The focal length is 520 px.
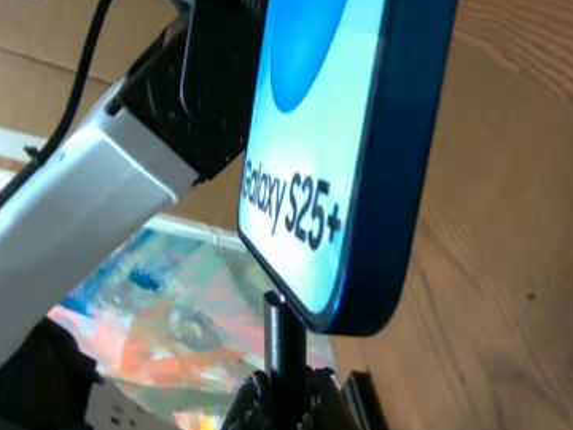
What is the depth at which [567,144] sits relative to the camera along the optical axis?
1.473ft

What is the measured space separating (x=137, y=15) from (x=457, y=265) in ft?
1.820

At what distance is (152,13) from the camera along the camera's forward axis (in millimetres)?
741

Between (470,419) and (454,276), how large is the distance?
0.144 meters

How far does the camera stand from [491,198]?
523mm

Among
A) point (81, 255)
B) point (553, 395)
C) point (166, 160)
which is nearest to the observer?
point (166, 160)

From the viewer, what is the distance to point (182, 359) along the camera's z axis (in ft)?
3.606

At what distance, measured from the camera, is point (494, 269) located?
490 millimetres

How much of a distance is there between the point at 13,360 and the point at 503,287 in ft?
1.317

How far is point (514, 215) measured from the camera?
0.485m

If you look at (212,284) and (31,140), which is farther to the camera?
(212,284)

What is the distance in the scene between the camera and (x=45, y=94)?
79.3cm

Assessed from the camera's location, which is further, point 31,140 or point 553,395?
point 31,140

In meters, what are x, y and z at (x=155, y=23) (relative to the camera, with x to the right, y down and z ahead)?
(-0.190, -0.277, 0.747)

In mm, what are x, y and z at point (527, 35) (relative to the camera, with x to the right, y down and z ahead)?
(247, -183, 538)

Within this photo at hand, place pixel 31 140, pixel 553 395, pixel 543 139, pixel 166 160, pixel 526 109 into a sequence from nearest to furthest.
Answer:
pixel 166 160 → pixel 553 395 → pixel 543 139 → pixel 526 109 → pixel 31 140

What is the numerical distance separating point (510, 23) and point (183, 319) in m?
0.789

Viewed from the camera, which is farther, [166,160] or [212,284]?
[212,284]

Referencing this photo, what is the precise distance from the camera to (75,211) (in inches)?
10.08

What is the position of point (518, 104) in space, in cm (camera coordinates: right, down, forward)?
(23.1, -11.0, 52.4)

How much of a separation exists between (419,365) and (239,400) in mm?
514

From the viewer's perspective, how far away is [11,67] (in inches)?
30.36

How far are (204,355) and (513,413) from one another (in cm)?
78.3
